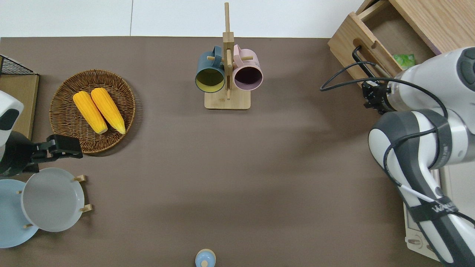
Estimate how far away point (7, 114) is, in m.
0.343
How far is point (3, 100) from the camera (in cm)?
34.3
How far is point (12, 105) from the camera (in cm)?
34.5
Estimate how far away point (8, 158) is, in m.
0.368
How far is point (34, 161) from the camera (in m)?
0.431
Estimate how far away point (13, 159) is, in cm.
37.7
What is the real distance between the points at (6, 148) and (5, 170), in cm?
3.5
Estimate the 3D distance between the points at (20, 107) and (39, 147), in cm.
9.6
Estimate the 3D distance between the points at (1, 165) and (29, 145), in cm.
5.0
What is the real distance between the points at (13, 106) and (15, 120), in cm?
2.1
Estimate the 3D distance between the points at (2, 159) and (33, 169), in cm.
16.5
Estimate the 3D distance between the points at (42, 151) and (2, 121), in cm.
9.7
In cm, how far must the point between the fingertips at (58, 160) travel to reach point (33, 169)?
4.4
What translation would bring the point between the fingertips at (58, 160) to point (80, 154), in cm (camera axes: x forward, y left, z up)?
-1.3, -5.3, 1.4
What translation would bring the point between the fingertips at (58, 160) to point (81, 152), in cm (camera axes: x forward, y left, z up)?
-1.0, -5.3, 1.7
